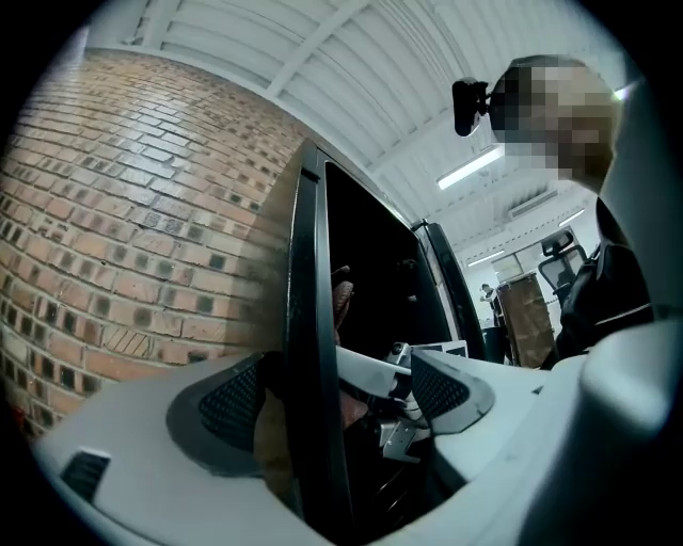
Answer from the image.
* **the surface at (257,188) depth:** 54.6 cm
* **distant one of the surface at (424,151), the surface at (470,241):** the surface at (470,241)
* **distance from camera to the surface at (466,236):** 352.0 cm
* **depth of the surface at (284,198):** 15.1 cm
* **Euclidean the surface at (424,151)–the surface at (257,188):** 221.3 cm
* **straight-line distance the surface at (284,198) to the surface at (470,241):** 501.0 cm
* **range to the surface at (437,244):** 37.2 cm
